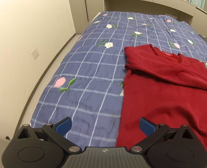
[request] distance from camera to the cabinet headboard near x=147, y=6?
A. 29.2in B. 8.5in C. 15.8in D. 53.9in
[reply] D
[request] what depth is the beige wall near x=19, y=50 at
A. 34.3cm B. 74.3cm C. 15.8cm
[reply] B
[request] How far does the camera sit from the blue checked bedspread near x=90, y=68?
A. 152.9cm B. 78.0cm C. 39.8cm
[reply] C
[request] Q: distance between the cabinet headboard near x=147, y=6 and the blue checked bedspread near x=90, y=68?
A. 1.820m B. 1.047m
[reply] A
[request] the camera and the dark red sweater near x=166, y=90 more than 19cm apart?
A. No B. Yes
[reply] B
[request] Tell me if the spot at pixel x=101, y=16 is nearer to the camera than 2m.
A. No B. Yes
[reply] B
